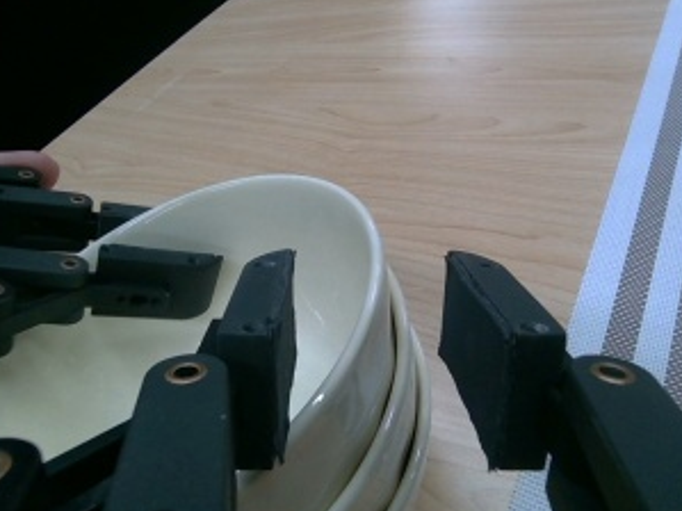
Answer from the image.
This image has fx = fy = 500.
Operator: Depth ordering question: point (258, 334) in front of point (167, 163) relative to the camera? Return a boolean.
Robot: true
Operator: 10 cm: is point (548, 354) farther than that from the camera? Return a boolean.
Robot: false
Operator: I'd like the distance from the camera to point (302, 85). Measure in centimetres.
Robot: roughly 42.6 cm
